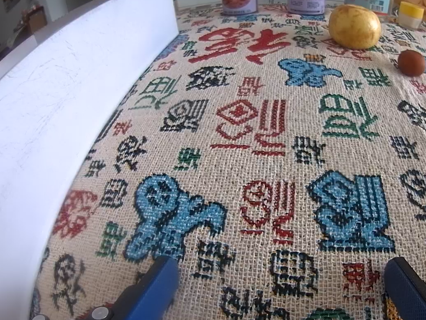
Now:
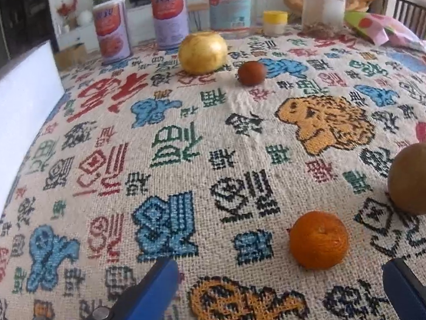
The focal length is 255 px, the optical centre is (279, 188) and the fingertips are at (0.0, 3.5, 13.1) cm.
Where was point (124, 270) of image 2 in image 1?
[301, 258]
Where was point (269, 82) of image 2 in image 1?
[425, 77]
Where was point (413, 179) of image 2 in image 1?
out of view
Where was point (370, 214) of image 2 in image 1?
out of view
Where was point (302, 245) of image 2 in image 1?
out of view
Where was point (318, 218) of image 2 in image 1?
out of view
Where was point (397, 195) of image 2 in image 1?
out of view
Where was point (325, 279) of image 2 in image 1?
out of view
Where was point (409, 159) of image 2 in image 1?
out of view
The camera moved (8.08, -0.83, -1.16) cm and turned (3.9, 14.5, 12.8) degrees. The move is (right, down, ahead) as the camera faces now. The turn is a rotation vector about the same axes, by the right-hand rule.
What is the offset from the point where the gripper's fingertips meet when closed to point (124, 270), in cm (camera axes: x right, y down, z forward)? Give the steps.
In image 1: (301, 258)
Lens distortion: too large to triangulate
Depth by eye ≈ 12.4 cm
Right of the camera ≈ -9.1 cm
Down from the camera ≈ 4.9 cm
From the fingertips = (right, down, depth) − fingertips = (-9.1, 4.9, 12.4) − (0.0, 3.5, 13.1) = (-9.1, 1.4, -0.7) cm
Between the fingers? no
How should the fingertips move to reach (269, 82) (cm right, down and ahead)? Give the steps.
In image 1: (425, 77)
Lens distortion: too large to triangulate
Depth by eye ≈ 27.9 cm
Right of the camera ≈ -1.1 cm
Down from the camera ≈ -12.4 cm
From the fingertips = (right, down, depth) − fingertips = (-1.1, -12.4, 27.9) − (0.0, 3.5, 13.1) = (-1.1, -15.9, 14.8) cm
Between the fingers? no
